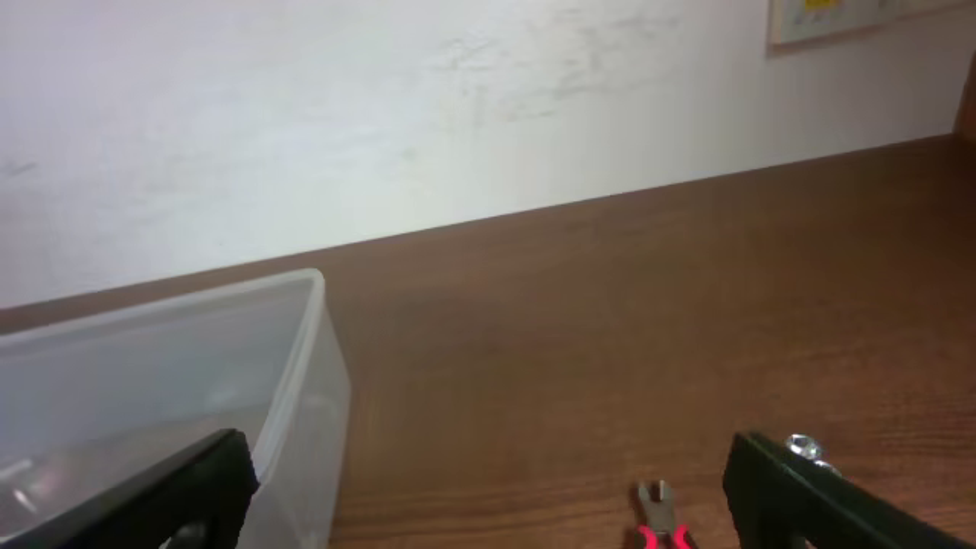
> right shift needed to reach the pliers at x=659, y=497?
yes
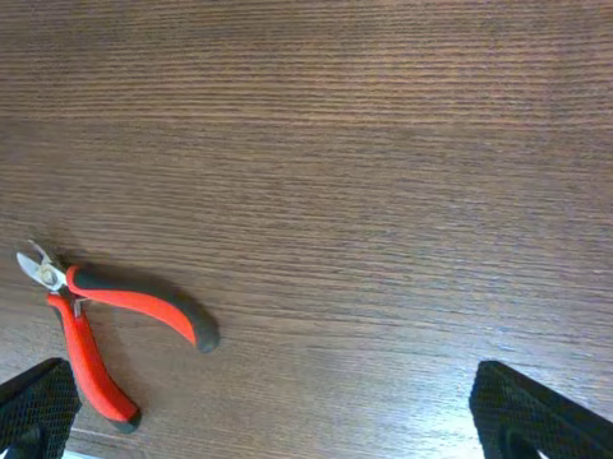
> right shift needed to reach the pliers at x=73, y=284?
no
